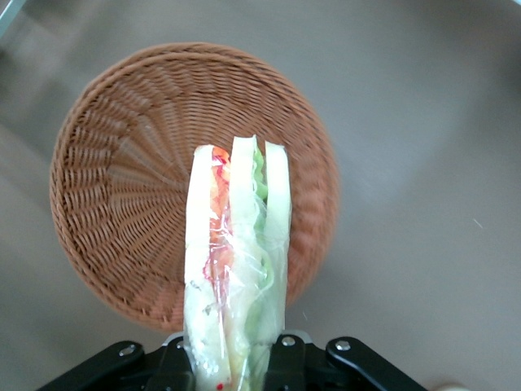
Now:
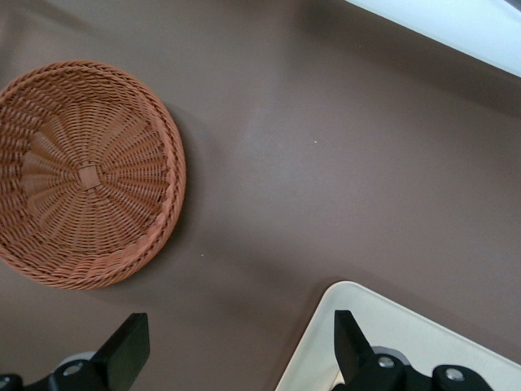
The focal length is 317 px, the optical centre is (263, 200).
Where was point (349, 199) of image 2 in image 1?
[497, 302]
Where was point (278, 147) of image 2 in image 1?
[433, 217]
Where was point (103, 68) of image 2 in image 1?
[263, 69]
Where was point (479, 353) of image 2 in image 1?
out of view
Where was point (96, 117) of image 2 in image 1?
[222, 120]
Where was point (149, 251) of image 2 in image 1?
hidden
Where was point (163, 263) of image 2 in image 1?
hidden
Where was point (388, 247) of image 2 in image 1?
out of view
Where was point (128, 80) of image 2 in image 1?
[292, 94]
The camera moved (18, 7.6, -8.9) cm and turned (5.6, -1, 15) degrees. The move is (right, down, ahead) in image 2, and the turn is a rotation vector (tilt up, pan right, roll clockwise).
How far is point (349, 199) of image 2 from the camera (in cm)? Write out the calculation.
Match in image 1: (497, 302)
Lens distortion: small
With the camera's turn undone = (497, 302) rotated by (-5.6, 1, -15) degrees = (536, 270)
Disparity in x = 536 - 349 = 187 px
Pixels from centre = 536 - 263 = 273 px
Depth = (focal length * move right - pixels from centre * move ahead) / disparity = (317 * 18 - 273 * (-8.9)) / 187 = (5706 - (-2429.7)) / 187 = 8135.7 / 187 = 43.5 cm
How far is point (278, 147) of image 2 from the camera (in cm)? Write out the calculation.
Match in image 1: (433, 217)
Lens distortion: small
With the camera's turn undone = (433, 217) rotated by (-5.6, 1, -15) degrees = (443, 202)
Disparity in x = 443 - 278 = 165 px
Pixels from centre = 443 - 263 = 180 px
Depth = (focal length * move right - pixels from centre * move ahead) / disparity = (317 * 18 - 180 * (-8.9)) / 165 = (5706 - (-1602)) / 165 = 7308 / 165 = 44.3 cm
